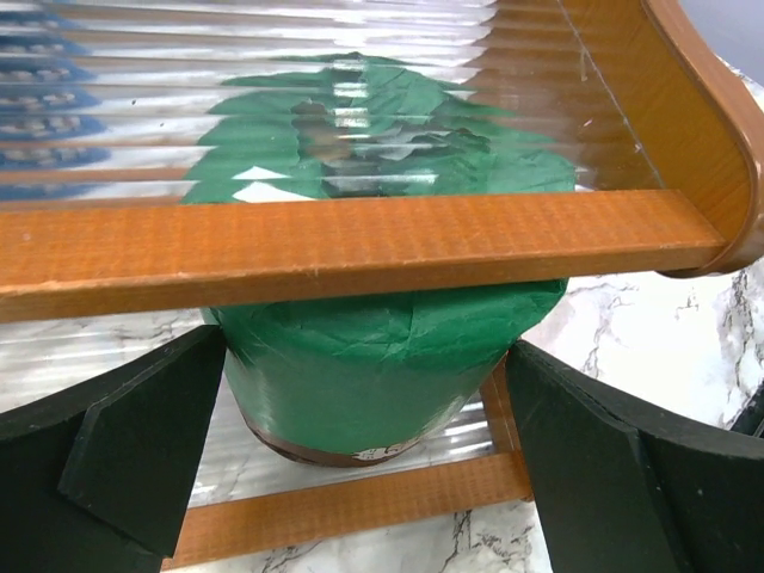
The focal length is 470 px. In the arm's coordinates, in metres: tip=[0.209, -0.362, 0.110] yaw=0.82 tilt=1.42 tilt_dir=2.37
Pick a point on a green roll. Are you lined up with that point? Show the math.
Green roll: at (340, 381)
Where the gripper would land if lowered vertically: (365, 351)
Error right in the picture ≈ -0.008 m
Error up in the picture ≈ -0.017 m
Picture right, in the arm's axes = (cos(yaw), sin(yaw)) = (cos(0.82), sin(0.82)) = (0.682, 0.731)
Picture up, in the arm's axes = (-sin(yaw), cos(yaw)) = (-0.731, 0.682)
Move = error right · picture right + error up · picture up = -0.008 · (0.682, 0.731) + (-0.017) · (-0.731, 0.682) = (0.007, -0.017) m
Goal = tip + move = (0.209, -0.362) + (0.007, -0.017) = (0.216, -0.379) m
Distance to move = √(0.007² + (-0.017)²) = 0.018 m
Lined up (within 0.02 m)? 0.018 < 0.02, so yes
